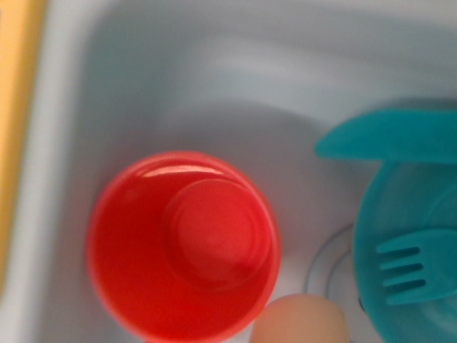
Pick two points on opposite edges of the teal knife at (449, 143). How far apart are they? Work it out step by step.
True size: about 1.7 cm
Edge pixels: (449, 163), (451, 110)
Size in the image = sqrt((451 - 449)^2 + (163 - 110)^2) = 53 px
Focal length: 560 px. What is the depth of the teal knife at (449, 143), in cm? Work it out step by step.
Distance = focal length * true size / size in the image = 560 * 1.7 / 53 = 18.0 cm
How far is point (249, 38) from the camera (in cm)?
19.0
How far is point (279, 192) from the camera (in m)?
0.21
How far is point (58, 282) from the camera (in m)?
0.16
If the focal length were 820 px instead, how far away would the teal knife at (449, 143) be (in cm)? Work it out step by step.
Distance = focal length * true size / size in the image = 820 * 1.7 / 53 = 26.3 cm
